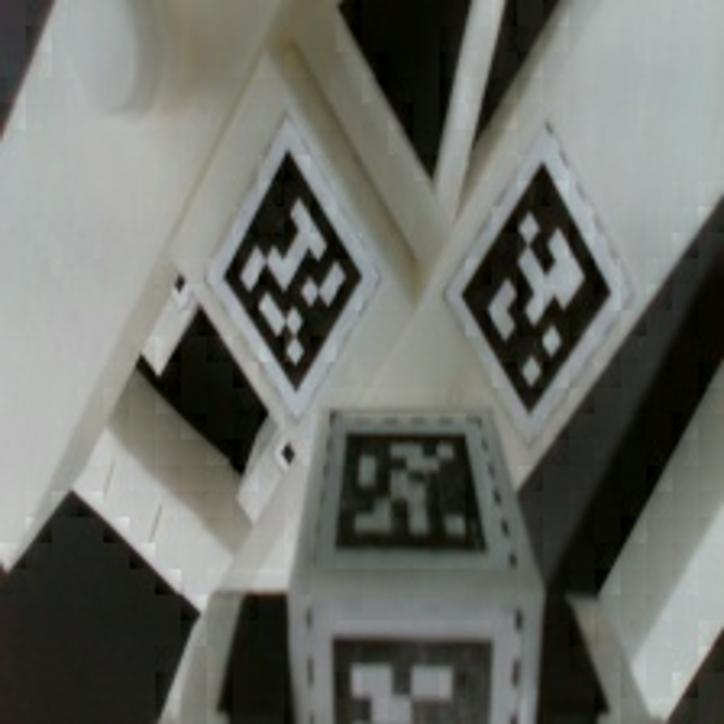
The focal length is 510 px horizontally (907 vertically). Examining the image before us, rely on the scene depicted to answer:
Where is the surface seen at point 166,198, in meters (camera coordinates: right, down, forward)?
(-0.038, -0.017, 0.096)

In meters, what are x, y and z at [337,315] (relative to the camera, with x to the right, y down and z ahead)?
(-0.006, -0.005, 0.101)

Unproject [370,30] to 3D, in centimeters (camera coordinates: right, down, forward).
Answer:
(0.1, -6.5, 18.1)

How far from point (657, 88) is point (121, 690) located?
0.259 m

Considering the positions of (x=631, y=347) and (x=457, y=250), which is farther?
(x=631, y=347)

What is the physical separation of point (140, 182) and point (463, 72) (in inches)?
2.51

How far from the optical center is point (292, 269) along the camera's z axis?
0.100 meters

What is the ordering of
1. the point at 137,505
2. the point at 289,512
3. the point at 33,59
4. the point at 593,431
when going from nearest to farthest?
the point at 33,59, the point at 289,512, the point at 137,505, the point at 593,431

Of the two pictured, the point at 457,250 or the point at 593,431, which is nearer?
the point at 457,250

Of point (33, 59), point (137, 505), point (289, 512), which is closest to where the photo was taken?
point (33, 59)

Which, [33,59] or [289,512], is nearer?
[33,59]

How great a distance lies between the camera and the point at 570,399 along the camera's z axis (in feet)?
0.333

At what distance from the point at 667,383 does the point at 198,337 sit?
0.182 metres

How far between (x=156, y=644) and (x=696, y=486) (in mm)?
230

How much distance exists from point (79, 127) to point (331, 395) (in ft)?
0.179

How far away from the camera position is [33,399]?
105 millimetres

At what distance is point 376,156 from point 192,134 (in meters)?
0.035

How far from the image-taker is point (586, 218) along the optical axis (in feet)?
0.319

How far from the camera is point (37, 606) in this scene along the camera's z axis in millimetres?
235

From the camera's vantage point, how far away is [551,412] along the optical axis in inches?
4.02

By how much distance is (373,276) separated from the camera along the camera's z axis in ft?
0.327

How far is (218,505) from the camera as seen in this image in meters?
0.190

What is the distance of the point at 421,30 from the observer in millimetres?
182
